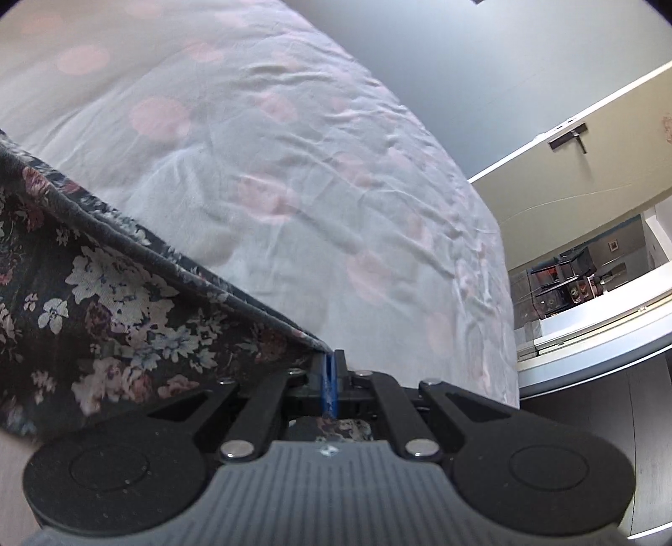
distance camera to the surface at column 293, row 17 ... 23.8 in.
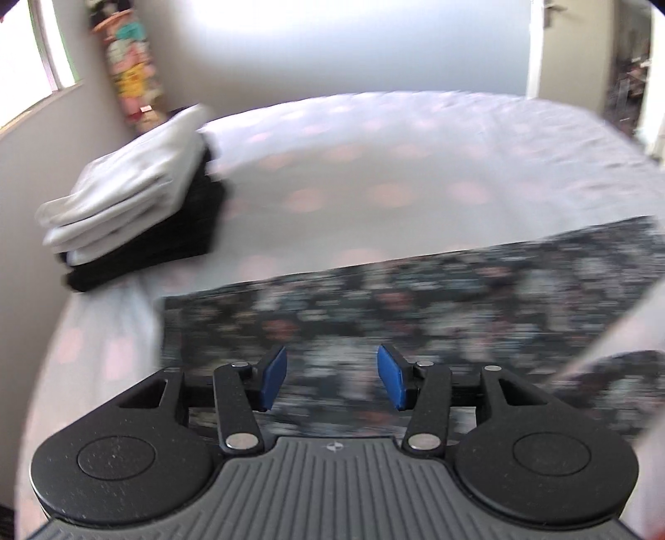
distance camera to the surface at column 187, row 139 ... 15.9 in.
